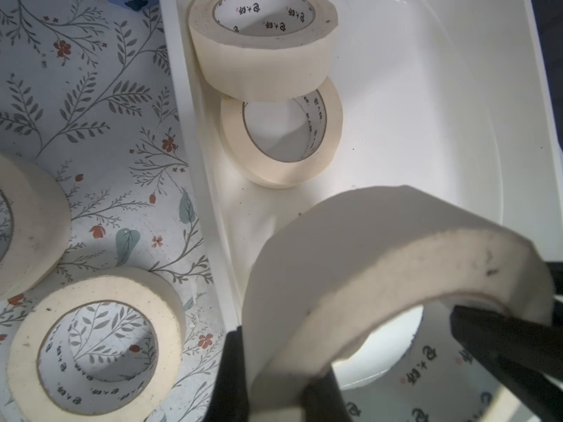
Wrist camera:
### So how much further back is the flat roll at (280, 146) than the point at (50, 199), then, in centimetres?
7 cm

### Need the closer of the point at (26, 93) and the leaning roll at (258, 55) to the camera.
the leaning roll at (258, 55)

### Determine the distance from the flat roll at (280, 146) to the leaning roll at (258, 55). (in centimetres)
10 cm

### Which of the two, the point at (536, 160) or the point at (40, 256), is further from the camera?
the point at (536, 160)

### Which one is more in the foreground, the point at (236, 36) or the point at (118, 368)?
the point at (236, 36)

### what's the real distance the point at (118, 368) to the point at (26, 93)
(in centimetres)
24 cm

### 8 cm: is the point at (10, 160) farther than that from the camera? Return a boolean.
true

